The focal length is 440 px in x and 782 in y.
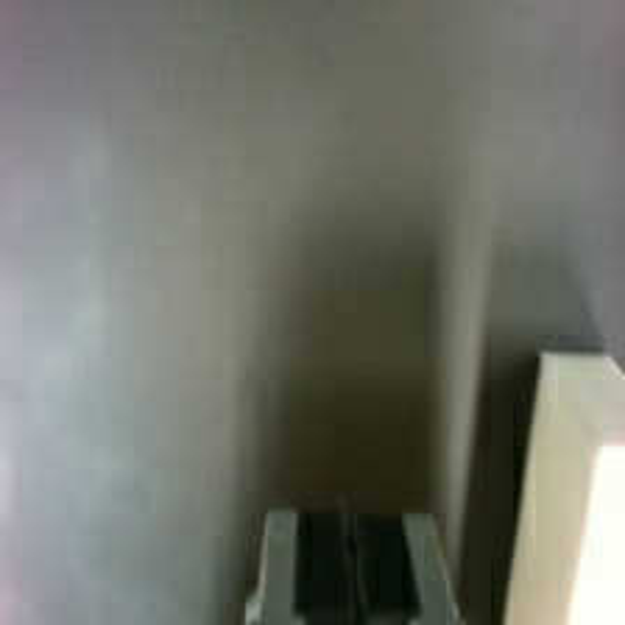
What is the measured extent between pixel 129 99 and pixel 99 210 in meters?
0.020

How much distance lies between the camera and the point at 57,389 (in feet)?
0.427

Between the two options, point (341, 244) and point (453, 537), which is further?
point (453, 537)

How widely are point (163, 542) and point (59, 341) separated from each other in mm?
47

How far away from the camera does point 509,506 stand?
0.140 m

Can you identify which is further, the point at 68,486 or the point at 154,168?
the point at 68,486

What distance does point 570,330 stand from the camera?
0.417 feet

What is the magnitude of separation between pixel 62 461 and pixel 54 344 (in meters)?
0.022

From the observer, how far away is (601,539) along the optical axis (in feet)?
0.353

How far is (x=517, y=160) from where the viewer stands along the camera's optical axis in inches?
4.58

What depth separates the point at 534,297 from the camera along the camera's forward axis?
0.409 feet

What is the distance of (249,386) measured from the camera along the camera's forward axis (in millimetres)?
130

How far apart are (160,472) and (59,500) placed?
33 mm

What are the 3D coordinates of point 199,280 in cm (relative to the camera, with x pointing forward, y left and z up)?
(12.3, 3.3, 0.4)

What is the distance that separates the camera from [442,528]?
14.2 centimetres

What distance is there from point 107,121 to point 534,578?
0.460 feet

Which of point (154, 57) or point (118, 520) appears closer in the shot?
point (154, 57)

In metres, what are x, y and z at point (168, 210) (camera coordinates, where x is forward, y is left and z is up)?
(0.119, 0.040, 0.015)

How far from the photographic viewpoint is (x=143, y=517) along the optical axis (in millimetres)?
140

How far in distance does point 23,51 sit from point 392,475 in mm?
120

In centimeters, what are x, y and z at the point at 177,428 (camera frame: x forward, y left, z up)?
(13.3, 4.2, -2.1)
